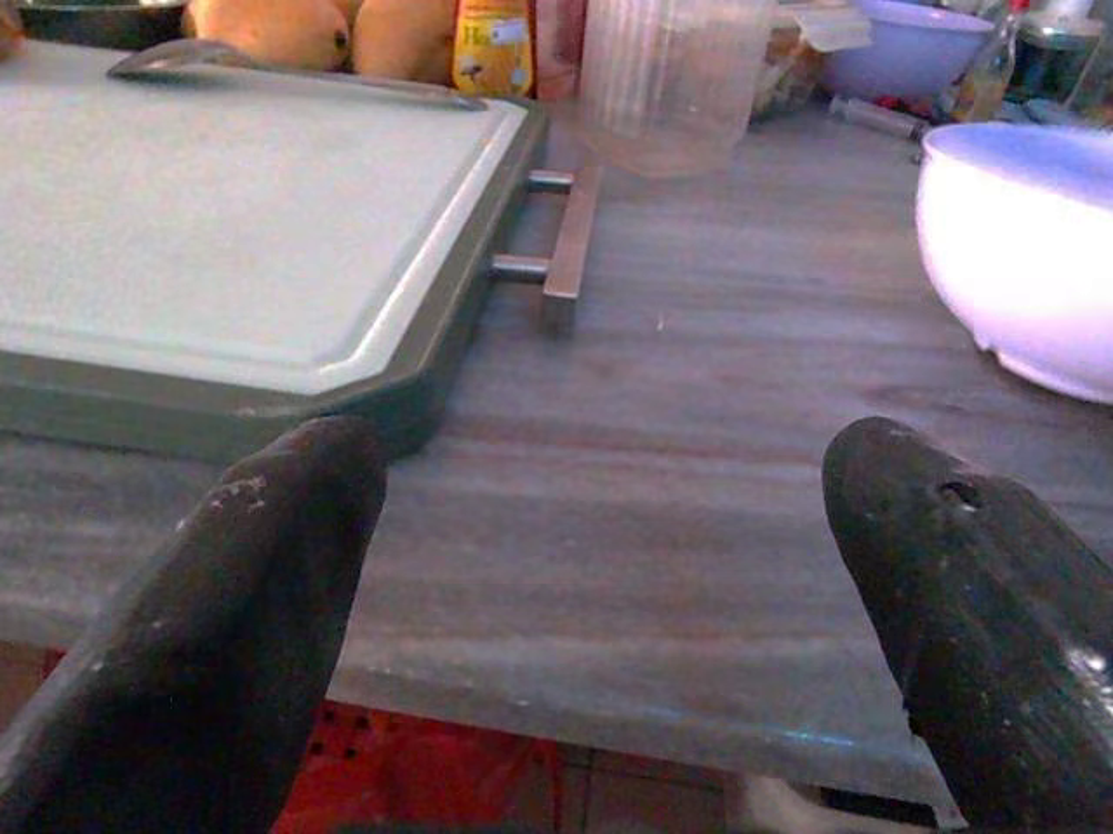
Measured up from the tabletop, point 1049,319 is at 3.6 centimeters.
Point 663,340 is 0.0 centimeters above the tabletop.
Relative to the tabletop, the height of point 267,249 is 2.0 centimeters.
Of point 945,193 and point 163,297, point 945,193 is higher.
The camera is 12.4 centimeters above the tabletop.
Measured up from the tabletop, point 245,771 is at 5.7 centimeters.
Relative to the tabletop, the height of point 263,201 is 1.9 centimeters.
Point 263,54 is 2.3 centimeters above the tabletop.
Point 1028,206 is 6.4 centimeters above the tabletop.
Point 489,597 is 0.0 centimeters above the tabletop.
